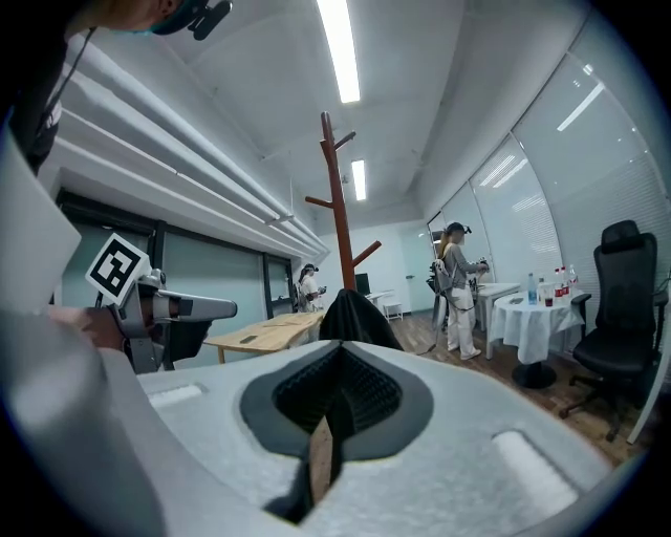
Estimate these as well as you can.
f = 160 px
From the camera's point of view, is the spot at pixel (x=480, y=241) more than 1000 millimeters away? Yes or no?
Yes
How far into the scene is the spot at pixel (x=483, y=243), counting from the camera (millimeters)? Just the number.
2077
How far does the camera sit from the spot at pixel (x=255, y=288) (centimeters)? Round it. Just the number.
246
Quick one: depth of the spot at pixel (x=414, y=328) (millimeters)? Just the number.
3092
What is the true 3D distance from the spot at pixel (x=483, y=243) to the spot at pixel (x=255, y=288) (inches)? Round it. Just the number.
154
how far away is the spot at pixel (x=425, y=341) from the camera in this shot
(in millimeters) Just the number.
2354
